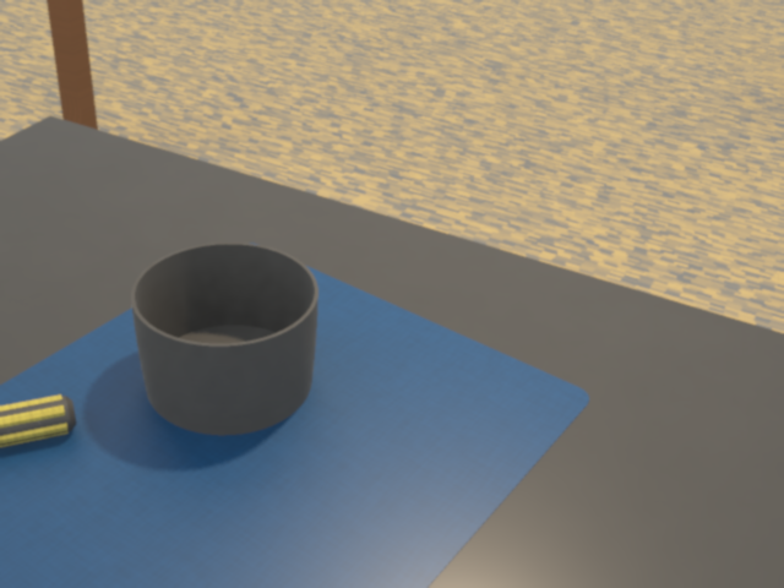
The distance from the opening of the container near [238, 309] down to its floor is 0.055 meters.
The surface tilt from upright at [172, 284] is 2 degrees.
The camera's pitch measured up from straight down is 56 degrees.
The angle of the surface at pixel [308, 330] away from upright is 2 degrees.
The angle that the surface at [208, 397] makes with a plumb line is 3 degrees.
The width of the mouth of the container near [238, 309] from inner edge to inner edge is 0.094 meters.
